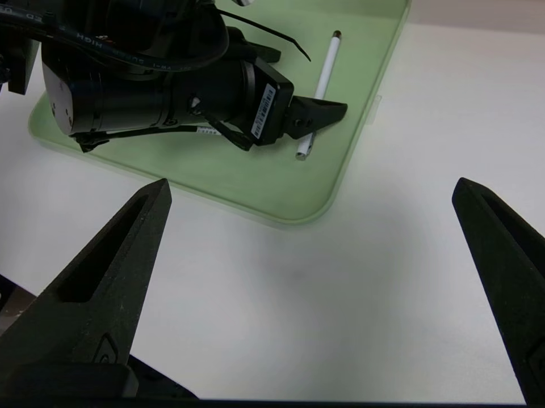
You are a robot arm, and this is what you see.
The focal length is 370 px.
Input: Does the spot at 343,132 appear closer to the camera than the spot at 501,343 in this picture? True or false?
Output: False.
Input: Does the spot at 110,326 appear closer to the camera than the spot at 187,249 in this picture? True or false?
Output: True.
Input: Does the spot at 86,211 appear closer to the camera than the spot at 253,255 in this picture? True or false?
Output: False.
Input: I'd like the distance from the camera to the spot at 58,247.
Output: 36.7 cm.
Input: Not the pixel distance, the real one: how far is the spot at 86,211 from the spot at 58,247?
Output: 4.4 cm.
